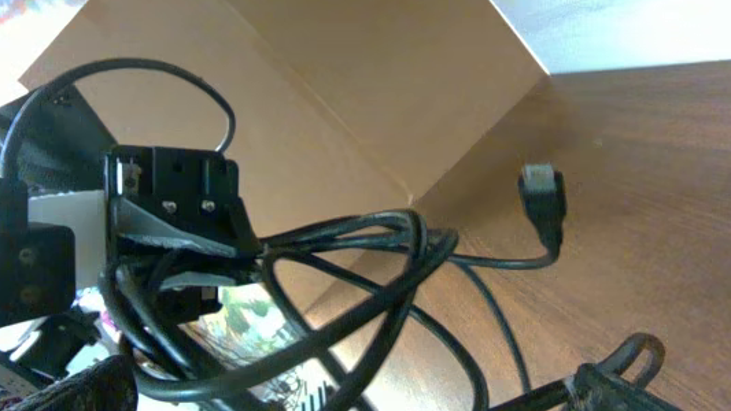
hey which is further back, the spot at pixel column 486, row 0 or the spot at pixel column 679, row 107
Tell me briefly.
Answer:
The spot at pixel column 486, row 0, I'd say.
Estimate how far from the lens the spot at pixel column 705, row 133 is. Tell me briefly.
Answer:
Estimated at 536 mm.
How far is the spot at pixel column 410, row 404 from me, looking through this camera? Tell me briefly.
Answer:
The spot at pixel column 410, row 404 sits about 569 mm away.
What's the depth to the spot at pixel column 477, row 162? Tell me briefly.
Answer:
The camera is 947 mm from the spot at pixel column 477, row 162.
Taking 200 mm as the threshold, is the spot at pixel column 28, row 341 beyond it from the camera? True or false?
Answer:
true
